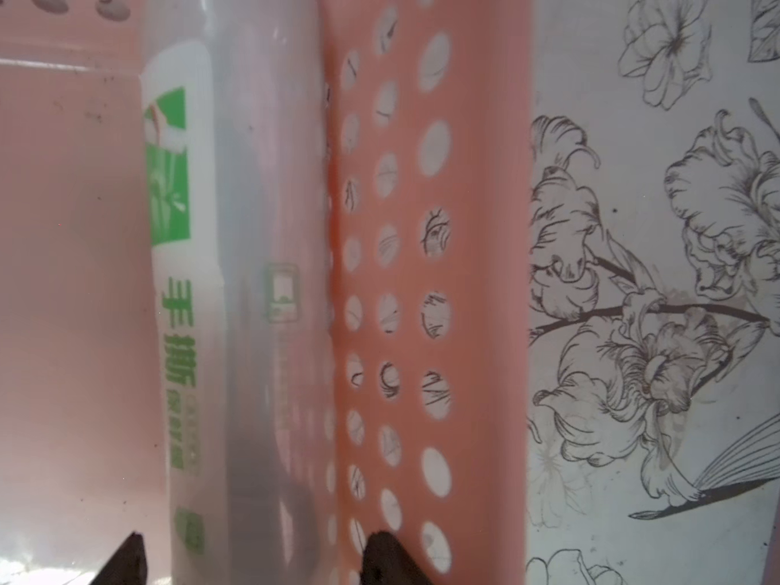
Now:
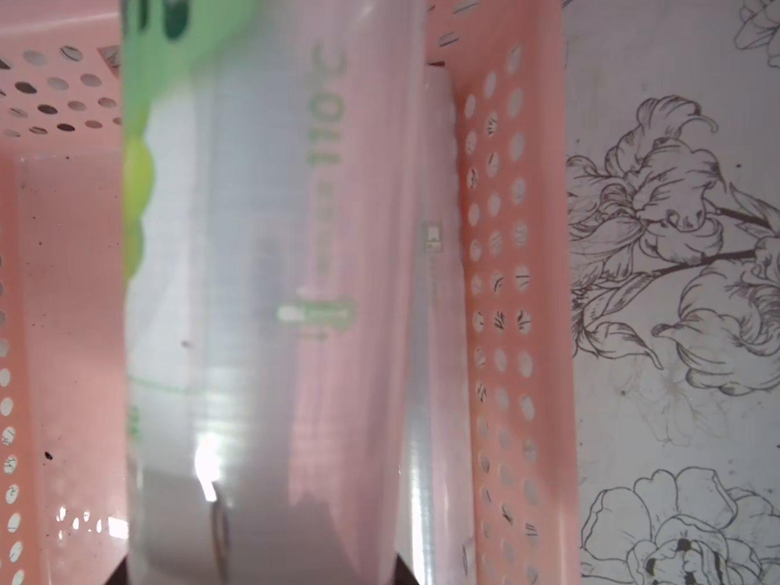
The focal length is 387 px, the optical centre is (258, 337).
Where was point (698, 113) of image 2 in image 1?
[584, 143]
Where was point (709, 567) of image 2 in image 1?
out of view
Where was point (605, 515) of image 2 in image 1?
out of view
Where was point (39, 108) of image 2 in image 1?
out of view
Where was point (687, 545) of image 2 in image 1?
out of view
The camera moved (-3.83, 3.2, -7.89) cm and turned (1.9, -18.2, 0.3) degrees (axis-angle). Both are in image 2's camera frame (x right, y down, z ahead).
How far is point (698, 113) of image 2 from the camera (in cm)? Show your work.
Same point in image 1: (584, 143)
Lens distortion: small, but non-square pixels can throw off triangulation
Depth ≈ 19.5 cm
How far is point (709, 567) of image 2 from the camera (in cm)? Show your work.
Same point in image 1: out of view, so can't triangulate
Depth ≈ 20.1 cm
